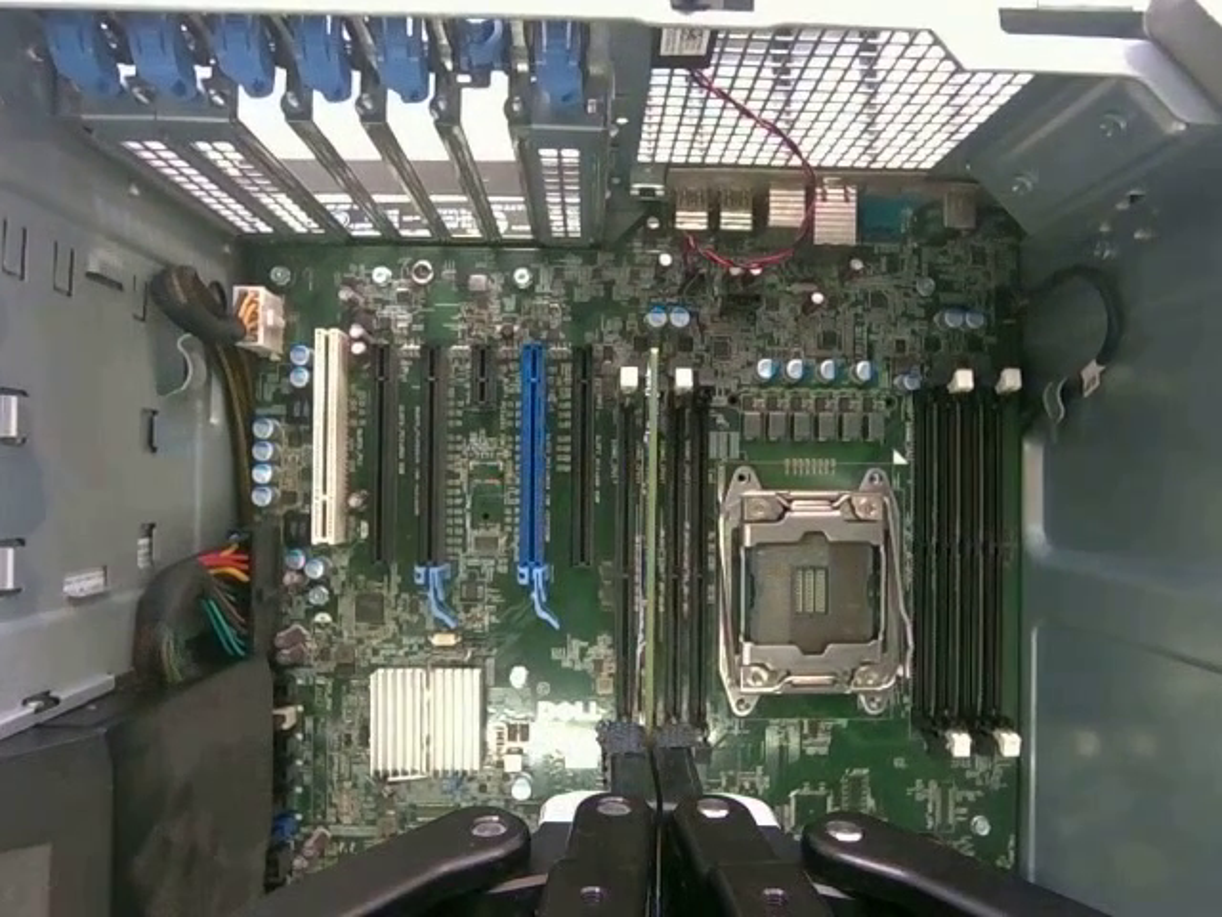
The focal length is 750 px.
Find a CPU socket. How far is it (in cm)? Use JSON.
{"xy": [816, 621], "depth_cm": 31.4}
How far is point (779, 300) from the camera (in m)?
0.32
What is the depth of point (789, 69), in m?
0.21
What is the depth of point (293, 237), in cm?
30.5
